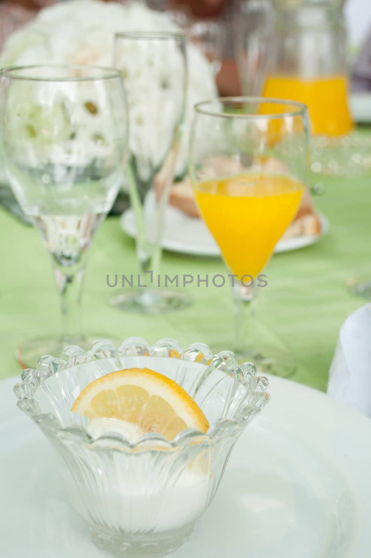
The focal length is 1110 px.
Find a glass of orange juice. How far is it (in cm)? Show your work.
Pixel: (250, 200)
Edge pixels: (245, 97), (259, 367)
Apparent size = sqrt((259 - 245)**2 + (367 - 97)**2) = 270 px
True size ~ 15.6 cm
Depth = focal length * true size / apparent size = 1110 * 15.6 / 270 = 64.1 cm
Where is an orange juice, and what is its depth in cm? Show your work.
Pixel: (249, 215)
Edge pixels: (226, 262), (268, 174)
Apparent size = sqrt((268 - 226)**2 + (262 - 174)**2) = 98 px
True size ~ 5.7 cm
Depth = focal length * true size / apparent size = 1110 * 5.7 / 98 = 64.6 cm
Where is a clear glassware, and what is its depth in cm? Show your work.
Pixel: (151, 149)
Edge pixels: (148, 312), (153, 31)
Apparent size = sqrt((153 - 148)**2 + (312 - 31)**2) = 281 px
True size ~ 18.3 cm
Depth = focal length * true size / apparent size = 1110 * 18.3 / 281 = 72.3 cm
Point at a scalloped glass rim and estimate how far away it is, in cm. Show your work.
Pixel: (142, 350)
Edge pixels: (15, 393), (267, 395)
Apparent size = sqrt((267 - 15)**2 + (395 - 393)**2) = 252 px
True size ~ 11.3 cm
Depth = focal length * true size / apparent size = 1110 * 11.3 / 252 = 49.8 cm
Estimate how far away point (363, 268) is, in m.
0.77
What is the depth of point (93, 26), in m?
0.87
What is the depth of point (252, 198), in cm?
63.7
